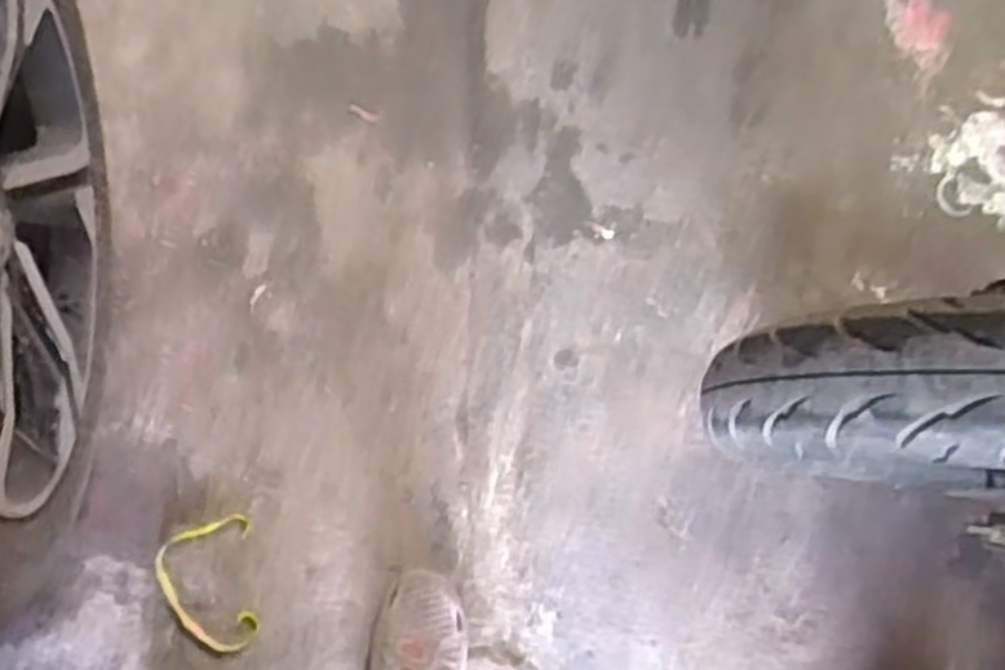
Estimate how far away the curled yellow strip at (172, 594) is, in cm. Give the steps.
Endpoints: (221, 517), (220, 655)
Physical span: about 17.1 cm
Span in pixels = sqrt((221 - 220)^2 + (655 - 517)^2) = 138 px
Focal length: about 960 px
Distance from the camera = focal length * physical span / span in pixels = 960 * 17.1 / 138 = 119.0 cm
